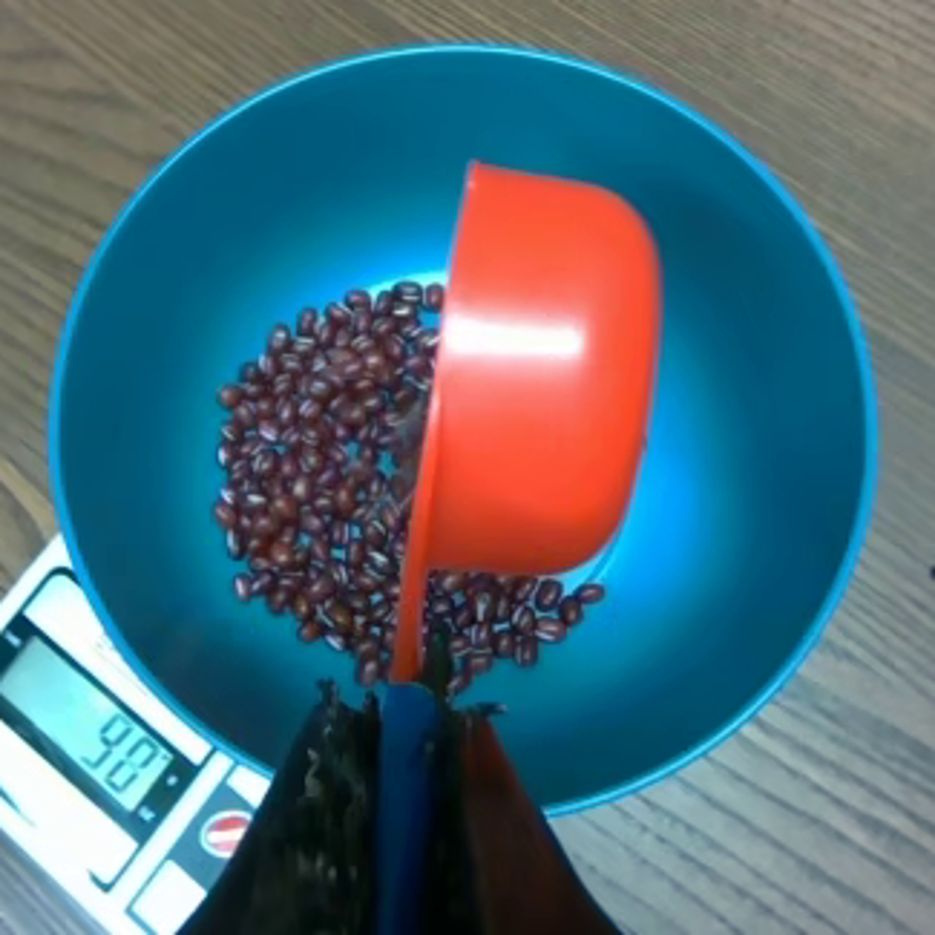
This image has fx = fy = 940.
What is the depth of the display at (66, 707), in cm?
26.1
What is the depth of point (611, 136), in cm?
22.5
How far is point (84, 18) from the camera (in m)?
0.35
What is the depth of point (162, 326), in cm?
22.6
